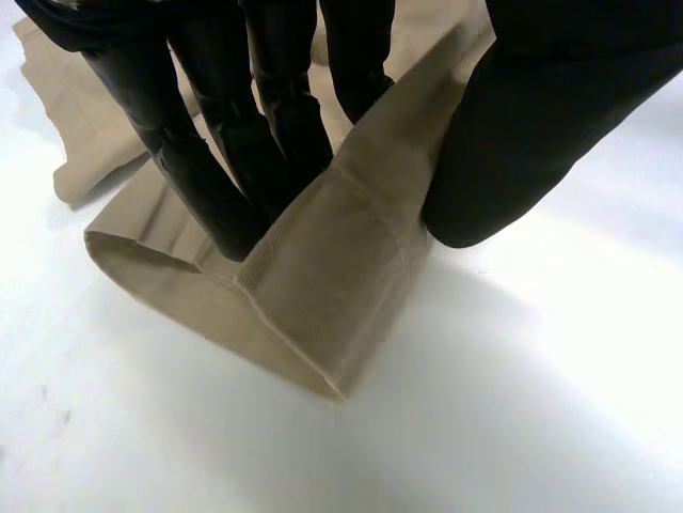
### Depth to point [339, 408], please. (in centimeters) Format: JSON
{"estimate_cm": 22}

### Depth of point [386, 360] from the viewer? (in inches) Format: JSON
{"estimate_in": 9}

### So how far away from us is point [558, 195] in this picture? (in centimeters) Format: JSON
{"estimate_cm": 25}

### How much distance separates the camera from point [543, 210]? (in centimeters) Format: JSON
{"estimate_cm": 25}

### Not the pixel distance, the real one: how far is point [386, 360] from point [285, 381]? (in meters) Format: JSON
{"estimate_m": 0.06}

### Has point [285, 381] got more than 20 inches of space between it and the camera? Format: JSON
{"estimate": false}

